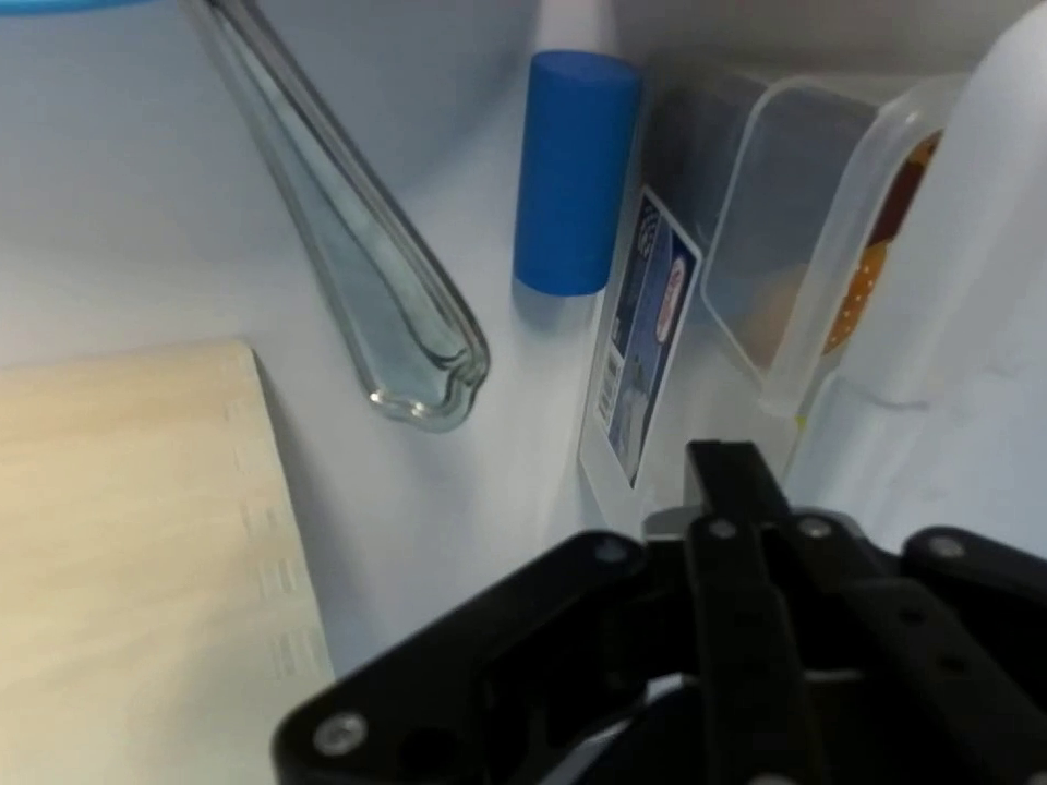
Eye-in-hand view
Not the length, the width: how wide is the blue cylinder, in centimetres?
3.0
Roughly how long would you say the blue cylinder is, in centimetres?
6.9
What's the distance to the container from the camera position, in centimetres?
16.7
